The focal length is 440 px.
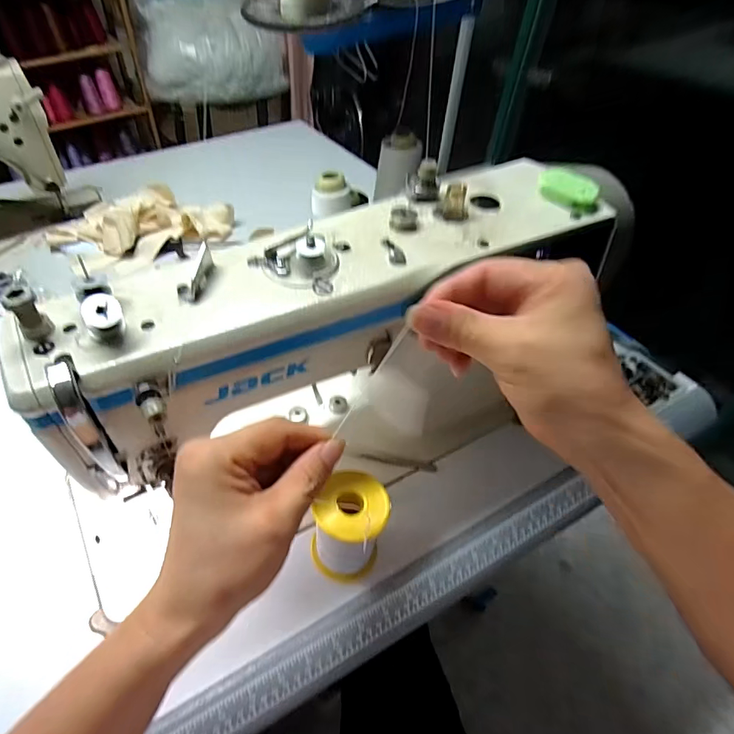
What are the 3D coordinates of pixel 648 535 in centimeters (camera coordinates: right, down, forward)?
(15.0, 9.3, 25.3)

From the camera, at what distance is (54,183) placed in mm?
713

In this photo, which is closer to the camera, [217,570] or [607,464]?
[217,570]

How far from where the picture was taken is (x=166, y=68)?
54.98 inches

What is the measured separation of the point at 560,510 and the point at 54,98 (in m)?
1.705

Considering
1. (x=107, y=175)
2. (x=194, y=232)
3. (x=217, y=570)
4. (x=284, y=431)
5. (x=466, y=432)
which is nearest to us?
(x=217, y=570)

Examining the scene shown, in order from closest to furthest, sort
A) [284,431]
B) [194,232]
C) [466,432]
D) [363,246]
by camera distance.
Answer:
1. [284,431]
2. [363,246]
3. [466,432]
4. [194,232]

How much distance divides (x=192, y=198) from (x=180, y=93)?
2.007ft

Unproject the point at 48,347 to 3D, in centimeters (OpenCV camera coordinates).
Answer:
(-18.7, -1.1, 23.9)

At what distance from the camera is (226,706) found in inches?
12.02

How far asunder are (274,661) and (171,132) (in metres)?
1.598

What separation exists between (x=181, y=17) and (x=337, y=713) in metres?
1.750

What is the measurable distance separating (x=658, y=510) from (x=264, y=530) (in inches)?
8.06

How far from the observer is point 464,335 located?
0.247m

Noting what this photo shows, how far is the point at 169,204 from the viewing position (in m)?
0.779

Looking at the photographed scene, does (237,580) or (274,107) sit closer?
(237,580)

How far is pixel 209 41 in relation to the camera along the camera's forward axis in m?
1.320

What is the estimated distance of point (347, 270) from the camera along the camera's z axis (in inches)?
12.23

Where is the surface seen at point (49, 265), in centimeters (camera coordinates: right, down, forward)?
(-50.2, -15.8, 65.9)

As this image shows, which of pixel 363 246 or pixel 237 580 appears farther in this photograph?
pixel 363 246

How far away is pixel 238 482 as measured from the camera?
20.5cm

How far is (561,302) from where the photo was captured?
0.789 feet

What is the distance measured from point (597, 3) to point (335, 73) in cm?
141.3
